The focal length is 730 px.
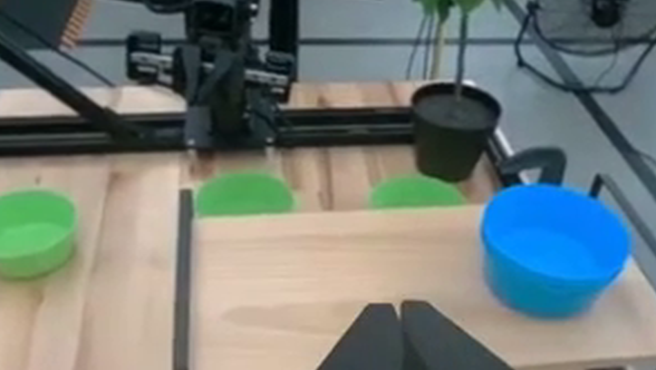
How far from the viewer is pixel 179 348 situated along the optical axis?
0.503m

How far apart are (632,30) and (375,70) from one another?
1.037 m

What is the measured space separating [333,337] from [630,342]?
0.778ft

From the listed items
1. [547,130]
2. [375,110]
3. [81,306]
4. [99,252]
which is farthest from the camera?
[547,130]

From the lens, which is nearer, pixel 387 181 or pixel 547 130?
pixel 387 181

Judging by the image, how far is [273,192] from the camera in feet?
2.901

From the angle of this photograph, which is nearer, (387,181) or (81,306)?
(81,306)

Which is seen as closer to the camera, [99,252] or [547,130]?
[99,252]

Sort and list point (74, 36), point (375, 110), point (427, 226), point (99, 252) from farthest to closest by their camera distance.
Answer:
point (74, 36), point (375, 110), point (99, 252), point (427, 226)

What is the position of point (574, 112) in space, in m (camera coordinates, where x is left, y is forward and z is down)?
(-0.940, 2.763, -0.275)

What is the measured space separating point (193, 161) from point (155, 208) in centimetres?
11.0

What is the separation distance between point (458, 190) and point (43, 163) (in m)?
0.554

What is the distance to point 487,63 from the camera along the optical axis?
9.982ft

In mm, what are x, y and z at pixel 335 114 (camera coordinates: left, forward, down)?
(-12, 1072, -103)

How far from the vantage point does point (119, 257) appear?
2.718 feet

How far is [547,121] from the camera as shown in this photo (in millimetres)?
2695

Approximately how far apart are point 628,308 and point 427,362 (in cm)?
57.5

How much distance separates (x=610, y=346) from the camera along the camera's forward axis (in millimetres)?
567

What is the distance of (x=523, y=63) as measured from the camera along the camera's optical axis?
3.051 meters

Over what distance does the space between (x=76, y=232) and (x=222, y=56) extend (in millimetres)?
282

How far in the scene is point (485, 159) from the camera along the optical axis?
1.018m

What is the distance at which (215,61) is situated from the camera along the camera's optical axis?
77.5 cm

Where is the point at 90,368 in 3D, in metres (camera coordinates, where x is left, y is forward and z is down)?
(0.233, 0.702, 0.180)
